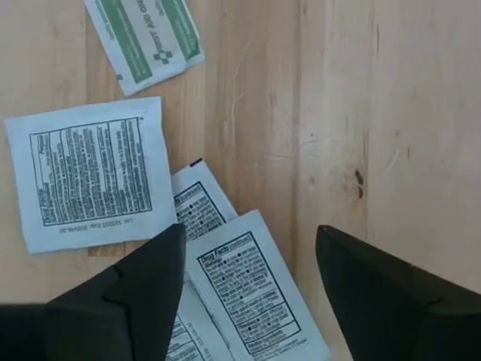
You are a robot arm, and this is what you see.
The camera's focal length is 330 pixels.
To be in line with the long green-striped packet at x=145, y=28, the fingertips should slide 3.7 cm left.
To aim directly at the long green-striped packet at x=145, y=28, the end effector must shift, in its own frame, up.
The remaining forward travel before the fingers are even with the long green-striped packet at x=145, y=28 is 2.9 cm.
